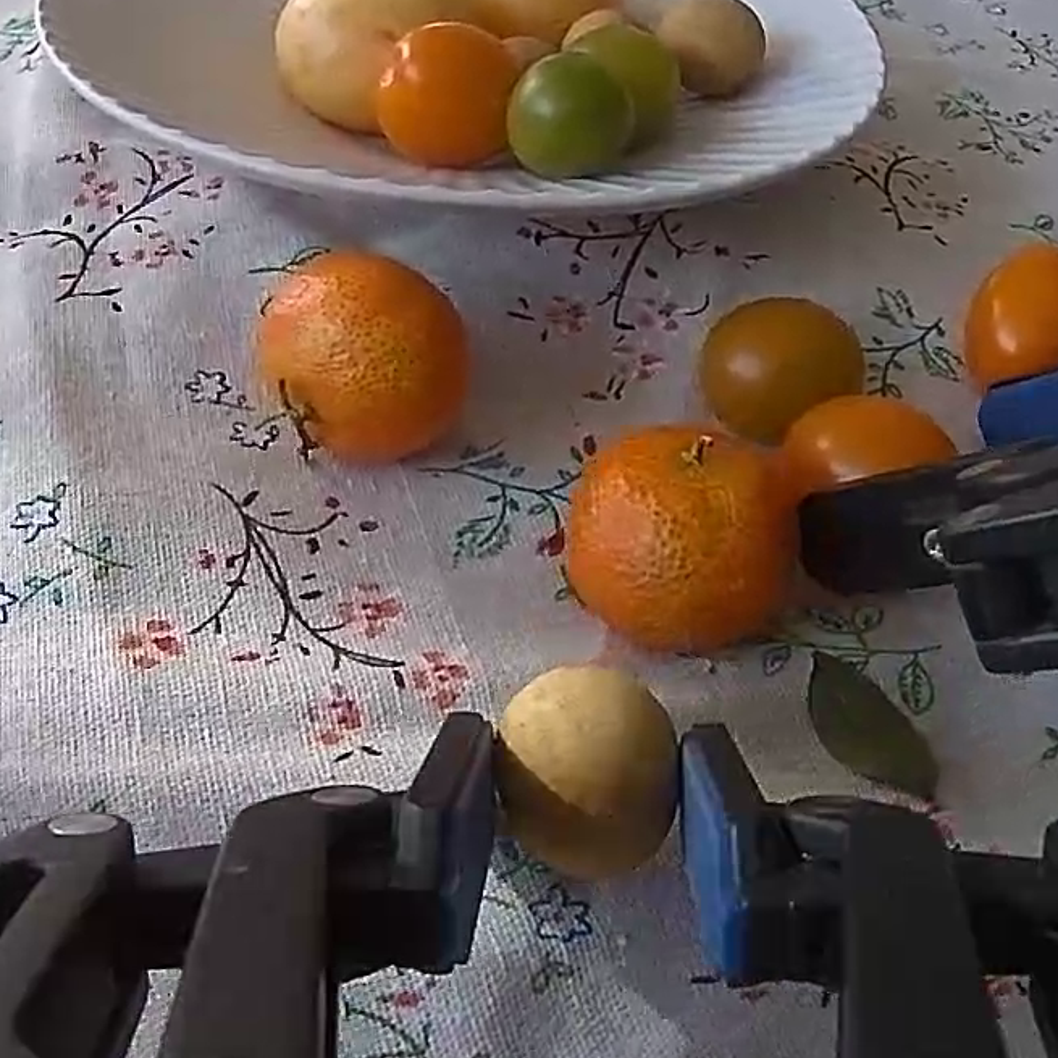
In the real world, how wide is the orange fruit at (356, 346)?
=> Around 38 mm across.
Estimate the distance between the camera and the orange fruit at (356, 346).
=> About 195 mm.
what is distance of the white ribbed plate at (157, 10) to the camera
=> Around 278 mm.
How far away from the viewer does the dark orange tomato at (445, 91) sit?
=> Roughly 247 mm.
